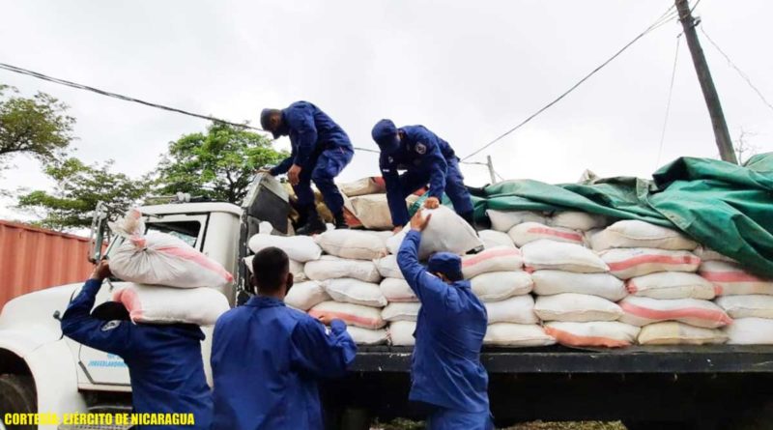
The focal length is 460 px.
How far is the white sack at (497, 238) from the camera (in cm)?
280.5
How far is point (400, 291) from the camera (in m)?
2.688
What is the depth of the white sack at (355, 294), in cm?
274.2
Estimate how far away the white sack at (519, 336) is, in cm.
249.2
